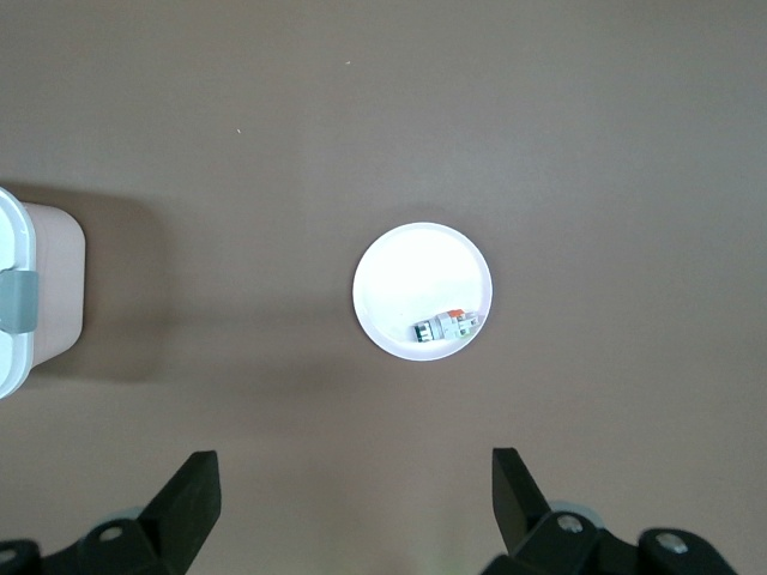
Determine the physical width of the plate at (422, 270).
Close to 19 cm.
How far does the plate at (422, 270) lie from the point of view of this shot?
62 cm, roughly.
